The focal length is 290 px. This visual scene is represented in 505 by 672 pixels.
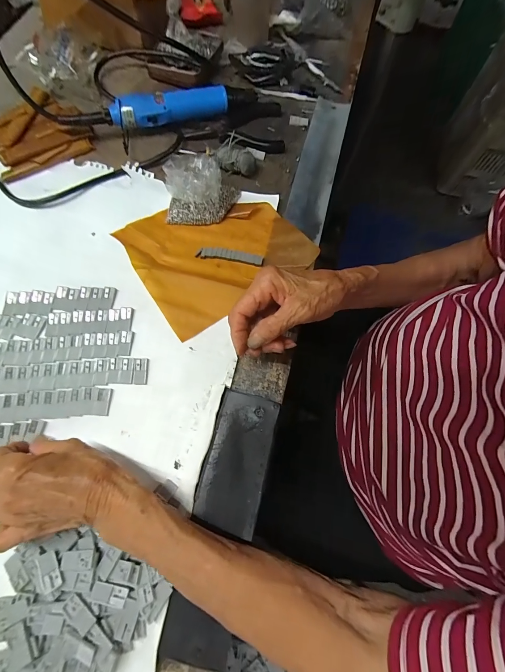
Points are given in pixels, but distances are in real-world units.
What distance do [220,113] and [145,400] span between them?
0.433 meters

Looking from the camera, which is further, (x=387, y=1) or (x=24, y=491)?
(x=387, y=1)

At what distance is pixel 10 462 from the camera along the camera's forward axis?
205mm

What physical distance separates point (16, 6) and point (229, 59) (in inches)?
20.26

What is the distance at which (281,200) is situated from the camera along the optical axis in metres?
0.407

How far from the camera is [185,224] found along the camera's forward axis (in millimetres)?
383

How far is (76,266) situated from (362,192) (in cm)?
119.2

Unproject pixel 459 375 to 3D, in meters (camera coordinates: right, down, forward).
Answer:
(0.168, 0.033, 0.241)

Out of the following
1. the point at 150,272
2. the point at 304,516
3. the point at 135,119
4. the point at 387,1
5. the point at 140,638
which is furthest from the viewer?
the point at 387,1

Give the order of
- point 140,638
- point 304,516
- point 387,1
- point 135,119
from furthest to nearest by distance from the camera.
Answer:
point 387,1 > point 135,119 > point 304,516 > point 140,638

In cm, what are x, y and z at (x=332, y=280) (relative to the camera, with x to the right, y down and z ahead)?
(7.0, -4.8, 26.0)

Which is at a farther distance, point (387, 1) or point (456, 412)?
point (387, 1)

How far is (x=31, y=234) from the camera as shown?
0.374m

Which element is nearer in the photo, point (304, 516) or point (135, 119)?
point (304, 516)

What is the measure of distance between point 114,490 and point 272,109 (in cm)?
55.6

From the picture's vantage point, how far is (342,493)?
0.389m

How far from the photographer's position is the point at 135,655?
8.59 inches

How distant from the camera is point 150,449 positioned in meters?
0.278

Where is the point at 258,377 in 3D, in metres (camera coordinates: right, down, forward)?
(0.006, 0.046, 0.311)

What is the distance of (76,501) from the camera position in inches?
8.11

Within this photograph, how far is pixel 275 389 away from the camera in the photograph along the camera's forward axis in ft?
1.004

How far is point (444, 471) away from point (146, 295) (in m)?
0.324

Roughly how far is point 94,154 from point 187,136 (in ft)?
0.455
